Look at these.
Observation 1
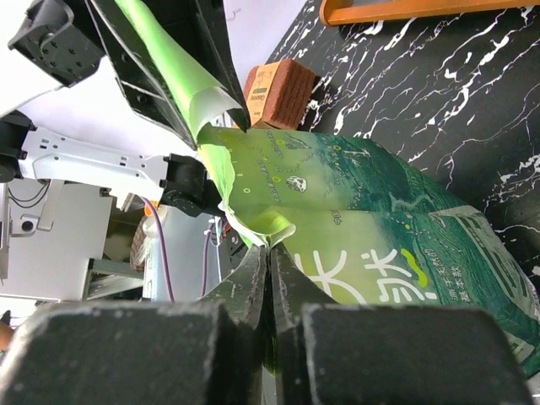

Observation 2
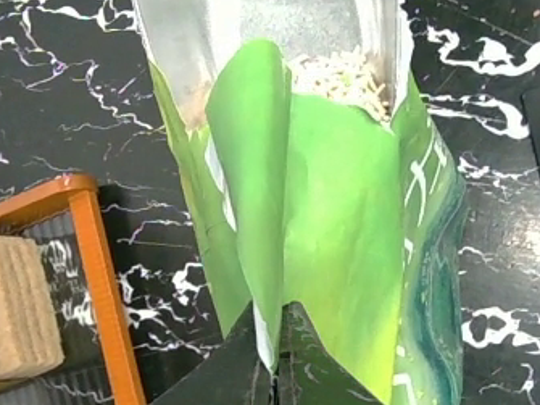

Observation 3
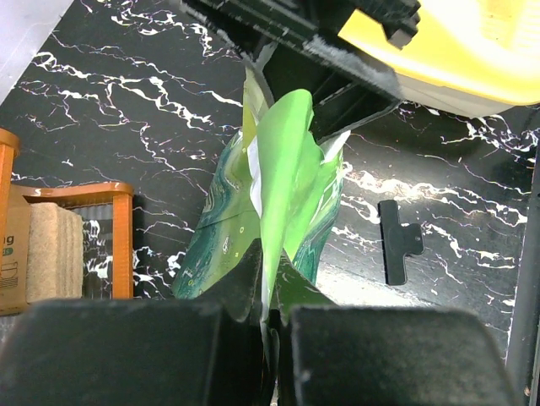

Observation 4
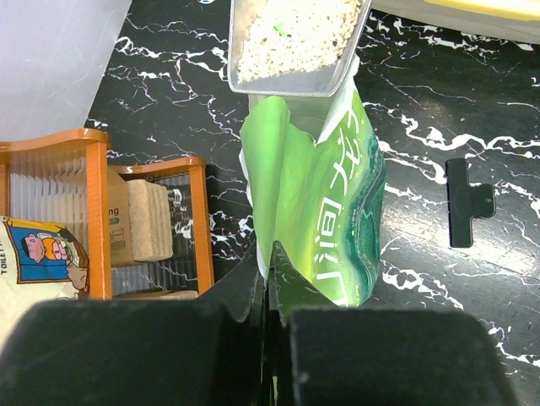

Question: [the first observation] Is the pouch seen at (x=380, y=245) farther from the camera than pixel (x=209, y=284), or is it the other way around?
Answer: Pixel (x=209, y=284) lies farther out.

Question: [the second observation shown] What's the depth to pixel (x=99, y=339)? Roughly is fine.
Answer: 463 millimeters from the camera.

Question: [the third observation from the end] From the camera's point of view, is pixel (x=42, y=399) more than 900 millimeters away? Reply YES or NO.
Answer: NO.

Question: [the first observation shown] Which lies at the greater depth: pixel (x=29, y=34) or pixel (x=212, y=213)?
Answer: It would be pixel (x=212, y=213).

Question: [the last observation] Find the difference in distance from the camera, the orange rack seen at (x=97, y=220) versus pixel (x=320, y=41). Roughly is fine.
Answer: About 136 millimeters.

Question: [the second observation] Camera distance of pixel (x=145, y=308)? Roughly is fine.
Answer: About 458 millimeters from the camera.

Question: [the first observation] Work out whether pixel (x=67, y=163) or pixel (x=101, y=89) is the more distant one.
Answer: Pixel (x=101, y=89) is further.

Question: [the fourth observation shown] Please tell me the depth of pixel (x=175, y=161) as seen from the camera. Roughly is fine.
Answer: It's roughly 428 millimeters from the lens.

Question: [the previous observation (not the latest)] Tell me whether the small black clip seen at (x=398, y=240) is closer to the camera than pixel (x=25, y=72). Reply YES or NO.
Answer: YES.

